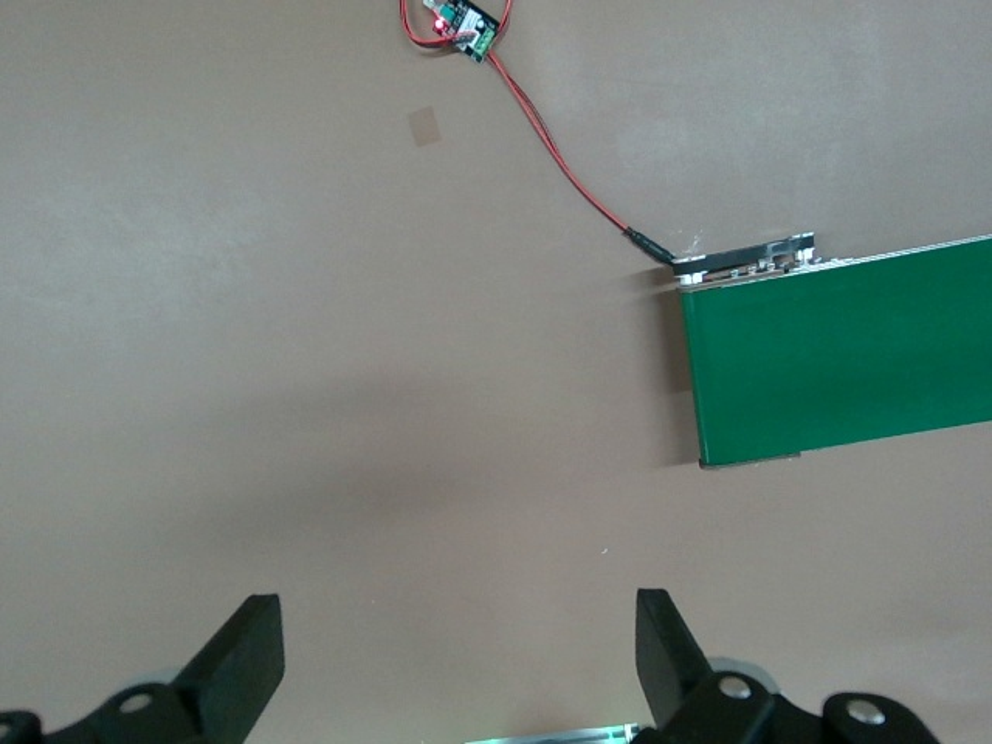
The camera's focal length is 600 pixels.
Q: How far must the fingertips go to be at the long dark-green belt at (843, 349) (inches)?
A: 17
